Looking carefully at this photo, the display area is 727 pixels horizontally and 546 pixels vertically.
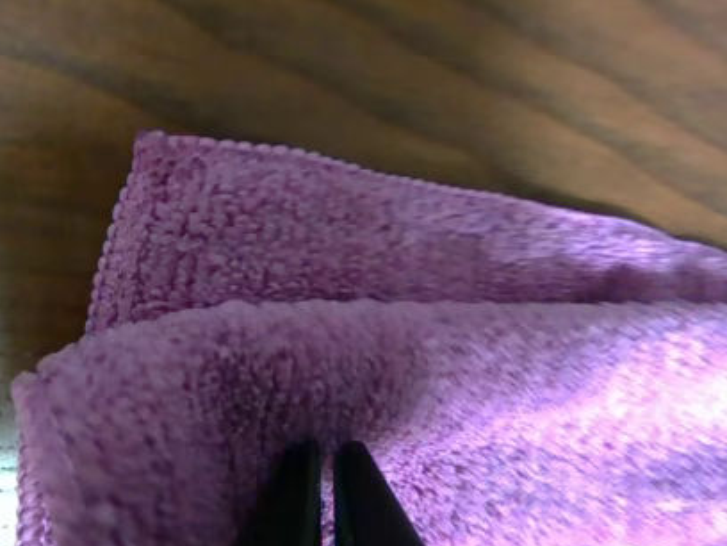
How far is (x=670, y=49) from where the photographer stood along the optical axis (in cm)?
13.1

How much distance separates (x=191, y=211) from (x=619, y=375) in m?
0.095

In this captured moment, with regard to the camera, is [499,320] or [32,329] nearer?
[32,329]

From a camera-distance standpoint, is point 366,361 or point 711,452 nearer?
point 366,361

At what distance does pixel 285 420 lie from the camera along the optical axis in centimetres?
9.1

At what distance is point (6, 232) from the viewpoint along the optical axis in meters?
0.081

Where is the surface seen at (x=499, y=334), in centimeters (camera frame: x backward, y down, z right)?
(-11.2, 1.2, 2.5)

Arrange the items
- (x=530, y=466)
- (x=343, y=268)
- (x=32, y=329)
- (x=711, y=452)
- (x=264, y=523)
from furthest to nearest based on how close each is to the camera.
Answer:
(x=711, y=452), (x=530, y=466), (x=343, y=268), (x=32, y=329), (x=264, y=523)

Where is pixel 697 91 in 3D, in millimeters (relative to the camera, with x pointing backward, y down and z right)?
(-138, -42, 77)

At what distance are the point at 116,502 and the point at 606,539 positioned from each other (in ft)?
0.418

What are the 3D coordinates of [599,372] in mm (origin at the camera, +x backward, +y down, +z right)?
(-125, 21, 49)

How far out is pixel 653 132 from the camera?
136 mm

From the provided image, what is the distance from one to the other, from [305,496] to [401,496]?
0.052m

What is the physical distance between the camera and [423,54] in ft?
0.341

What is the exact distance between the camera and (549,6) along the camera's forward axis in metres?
0.113

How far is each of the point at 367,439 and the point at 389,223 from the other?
0.039 meters

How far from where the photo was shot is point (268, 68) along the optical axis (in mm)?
92

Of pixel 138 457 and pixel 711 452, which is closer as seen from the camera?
pixel 138 457

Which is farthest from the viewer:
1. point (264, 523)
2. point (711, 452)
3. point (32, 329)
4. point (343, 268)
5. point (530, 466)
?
point (711, 452)

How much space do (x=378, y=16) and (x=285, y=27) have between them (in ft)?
0.056

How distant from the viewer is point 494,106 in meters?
0.114

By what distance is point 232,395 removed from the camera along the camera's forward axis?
8.6 cm

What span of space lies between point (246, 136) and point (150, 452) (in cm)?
5.1
